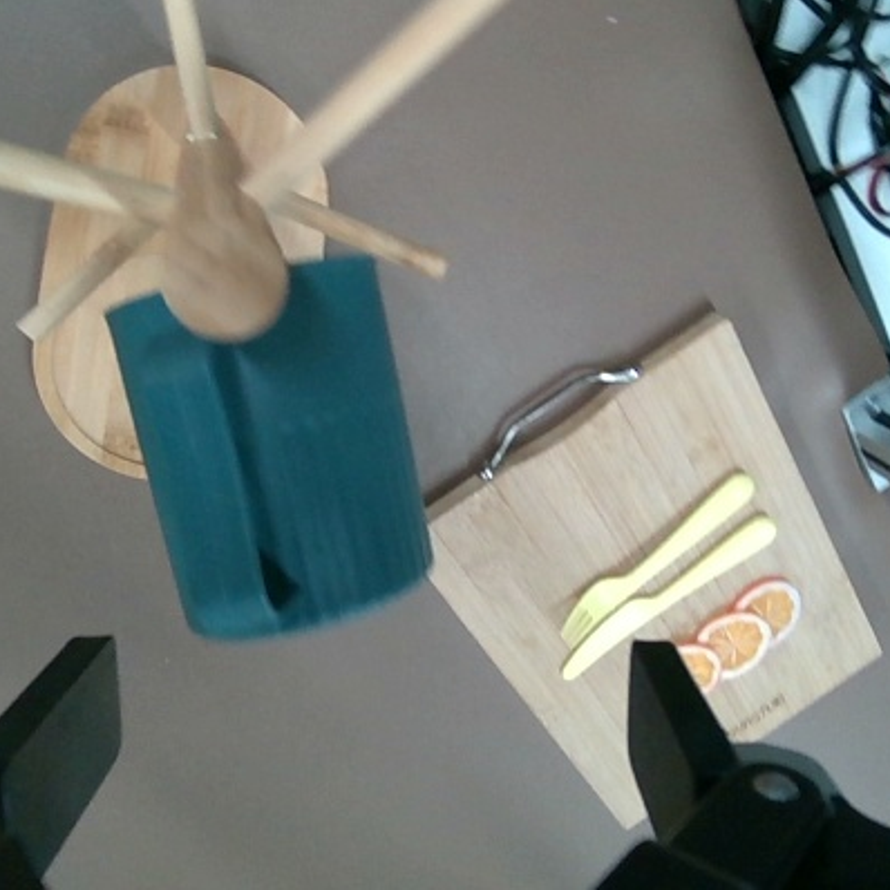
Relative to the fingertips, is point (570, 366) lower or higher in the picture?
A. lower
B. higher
B.
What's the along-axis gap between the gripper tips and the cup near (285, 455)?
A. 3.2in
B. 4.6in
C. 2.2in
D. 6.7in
C.
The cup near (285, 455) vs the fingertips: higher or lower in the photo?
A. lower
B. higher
B.
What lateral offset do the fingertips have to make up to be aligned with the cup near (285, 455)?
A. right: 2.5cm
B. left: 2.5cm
B.
